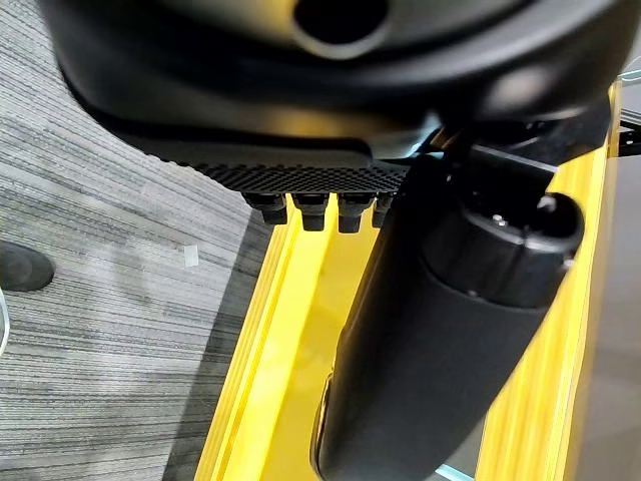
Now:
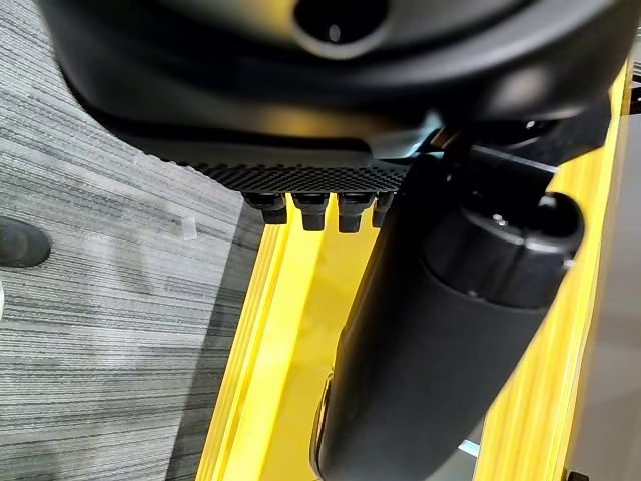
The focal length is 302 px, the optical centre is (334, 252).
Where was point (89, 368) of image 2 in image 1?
[82, 393]
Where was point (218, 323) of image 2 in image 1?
[215, 349]
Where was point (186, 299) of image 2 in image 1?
[184, 324]
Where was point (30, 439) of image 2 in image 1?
[17, 466]
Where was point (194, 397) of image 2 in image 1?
[186, 425]
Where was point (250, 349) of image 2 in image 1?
[245, 378]
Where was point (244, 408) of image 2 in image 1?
[236, 440]
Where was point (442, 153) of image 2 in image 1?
on the gripper
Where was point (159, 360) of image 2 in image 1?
[153, 386]
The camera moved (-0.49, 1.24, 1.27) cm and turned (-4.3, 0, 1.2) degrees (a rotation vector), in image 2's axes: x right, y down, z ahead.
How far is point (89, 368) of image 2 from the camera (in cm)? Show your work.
Same point in image 1: (82, 393)
Lens distortion: small
Without the rotation = (82, 393) rotated by (4.3, 0, -1.2) degrees = (93, 371)
Disparity in x = 93 - 89 = 4 px, too small to triangulate
Depth by eye ≈ 49.4 cm
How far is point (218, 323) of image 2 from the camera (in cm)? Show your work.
Same point in image 1: (215, 349)
Lens distortion: small
Without the rotation = (215, 349) rotated by (4.3, 0, -1.2) degrees = (219, 327)
Disparity in y = 327 - 323 = 4 px, too small to triangulate
Depth by eye ≈ 63.6 cm
